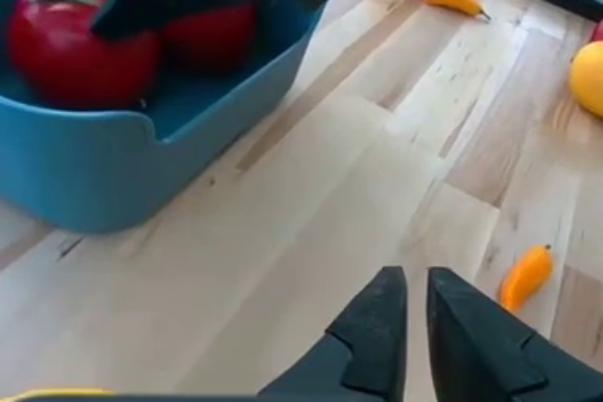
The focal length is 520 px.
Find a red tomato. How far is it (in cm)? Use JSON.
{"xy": [204, 39], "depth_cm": 29.5}
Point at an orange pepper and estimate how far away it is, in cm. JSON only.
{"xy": [532, 270], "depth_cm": 27.1}
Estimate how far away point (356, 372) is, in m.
0.061
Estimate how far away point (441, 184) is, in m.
0.315
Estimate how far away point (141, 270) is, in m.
0.223
